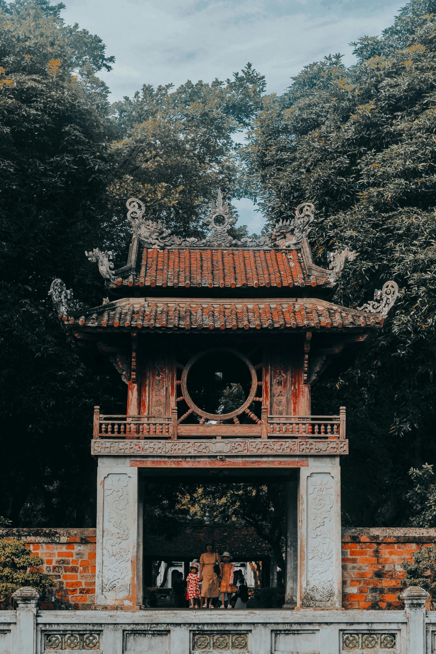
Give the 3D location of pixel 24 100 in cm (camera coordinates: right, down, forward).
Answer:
(-637, -747, 2720)

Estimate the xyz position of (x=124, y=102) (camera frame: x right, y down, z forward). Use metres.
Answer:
(-4.67, -11.14, 41.06)

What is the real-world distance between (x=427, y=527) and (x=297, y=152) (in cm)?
1391

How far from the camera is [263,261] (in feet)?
71.0

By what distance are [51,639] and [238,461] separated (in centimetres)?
607

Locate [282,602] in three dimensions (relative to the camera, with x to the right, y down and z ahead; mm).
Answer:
(1800, 7644, 22938)

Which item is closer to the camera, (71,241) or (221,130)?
(71,241)

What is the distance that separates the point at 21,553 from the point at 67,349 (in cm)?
910

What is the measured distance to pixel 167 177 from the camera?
3378cm

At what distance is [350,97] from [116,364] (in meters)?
14.7

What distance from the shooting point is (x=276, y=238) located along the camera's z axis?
74.1 ft

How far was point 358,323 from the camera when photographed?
19.0 meters

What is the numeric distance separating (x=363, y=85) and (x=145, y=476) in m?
16.5

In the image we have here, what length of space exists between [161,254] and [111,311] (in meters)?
3.23

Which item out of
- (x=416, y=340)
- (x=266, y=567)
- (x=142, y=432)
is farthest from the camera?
(x=266, y=567)

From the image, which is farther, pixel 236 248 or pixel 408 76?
pixel 408 76

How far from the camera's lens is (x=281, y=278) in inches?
809

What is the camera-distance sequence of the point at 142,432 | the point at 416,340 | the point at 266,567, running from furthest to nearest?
the point at 266,567, the point at 416,340, the point at 142,432

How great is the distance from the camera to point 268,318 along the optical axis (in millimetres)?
19062

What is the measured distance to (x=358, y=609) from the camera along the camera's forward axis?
18375 mm

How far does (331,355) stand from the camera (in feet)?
65.9

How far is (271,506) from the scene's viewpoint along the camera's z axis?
3453cm

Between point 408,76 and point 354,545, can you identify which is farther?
point 408,76
